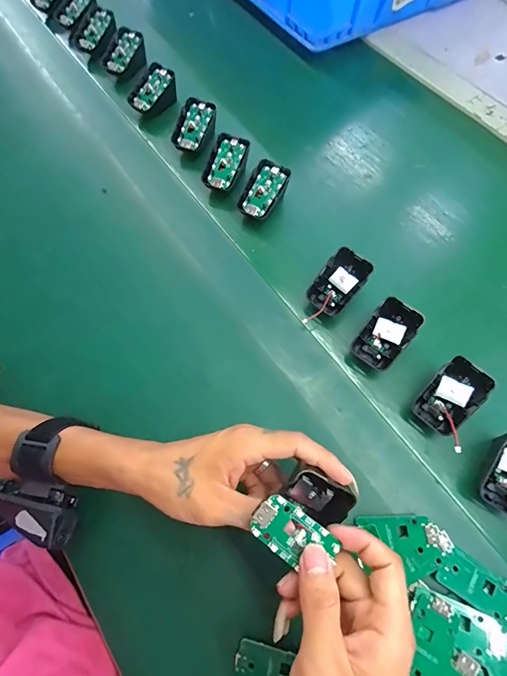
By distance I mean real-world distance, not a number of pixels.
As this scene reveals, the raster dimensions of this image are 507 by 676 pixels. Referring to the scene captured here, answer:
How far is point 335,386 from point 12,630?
0.38 meters

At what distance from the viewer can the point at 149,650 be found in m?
0.30

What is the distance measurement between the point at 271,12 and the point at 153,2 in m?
0.38

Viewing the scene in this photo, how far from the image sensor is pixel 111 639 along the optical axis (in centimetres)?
30.8

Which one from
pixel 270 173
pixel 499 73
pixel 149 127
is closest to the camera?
pixel 270 173

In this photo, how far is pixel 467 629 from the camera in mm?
270

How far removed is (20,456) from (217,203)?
0.35m

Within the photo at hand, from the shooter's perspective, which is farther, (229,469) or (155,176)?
(155,176)

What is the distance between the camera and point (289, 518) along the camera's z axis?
0.23 metres

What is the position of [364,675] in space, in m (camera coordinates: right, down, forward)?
(0.060, 0.181, 0.193)

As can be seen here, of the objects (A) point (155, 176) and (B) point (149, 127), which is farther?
(B) point (149, 127)

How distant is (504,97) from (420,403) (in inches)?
20.37

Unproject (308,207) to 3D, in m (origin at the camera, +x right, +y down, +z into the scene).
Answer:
(0.071, -0.169, 0.468)

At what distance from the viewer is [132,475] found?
253 mm

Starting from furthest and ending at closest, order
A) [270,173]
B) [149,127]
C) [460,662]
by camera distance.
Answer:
[149,127]
[270,173]
[460,662]

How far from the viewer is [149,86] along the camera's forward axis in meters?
0.50

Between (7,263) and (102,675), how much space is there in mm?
427

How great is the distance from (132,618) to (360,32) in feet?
2.72

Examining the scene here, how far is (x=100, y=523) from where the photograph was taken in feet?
1.06

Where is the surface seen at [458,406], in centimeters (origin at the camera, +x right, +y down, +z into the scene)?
(19.2, 6.4, 33.8)

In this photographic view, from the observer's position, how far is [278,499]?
23.4 cm

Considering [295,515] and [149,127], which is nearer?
[295,515]

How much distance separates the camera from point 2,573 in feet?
1.22
